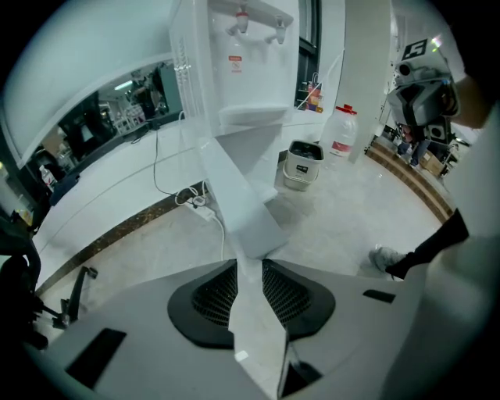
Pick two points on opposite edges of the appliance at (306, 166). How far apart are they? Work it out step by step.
Real span ~ 18.1 cm
Edges: (285, 161), (318, 170)
Span in the image = sqrt((318 - 285)**2 + (170 - 161)**2) = 34 px
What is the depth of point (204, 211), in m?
0.573
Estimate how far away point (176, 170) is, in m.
0.493
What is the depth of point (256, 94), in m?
0.258
